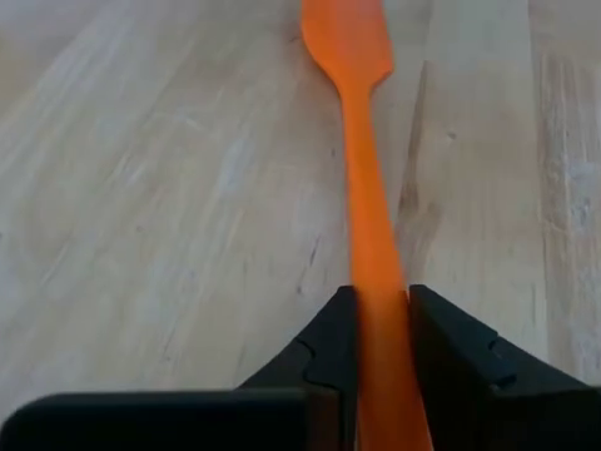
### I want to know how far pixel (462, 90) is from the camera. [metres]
0.105 metres, roughly.

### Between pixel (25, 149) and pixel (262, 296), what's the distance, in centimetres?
6.9 centimetres

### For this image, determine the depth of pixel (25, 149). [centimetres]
Approximately 10.3 centimetres.

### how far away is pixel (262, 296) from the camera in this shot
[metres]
The camera is 0.084 metres from pixel (262, 296).

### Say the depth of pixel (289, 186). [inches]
Roughly 3.7 inches.

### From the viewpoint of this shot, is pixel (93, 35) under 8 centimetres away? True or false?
false

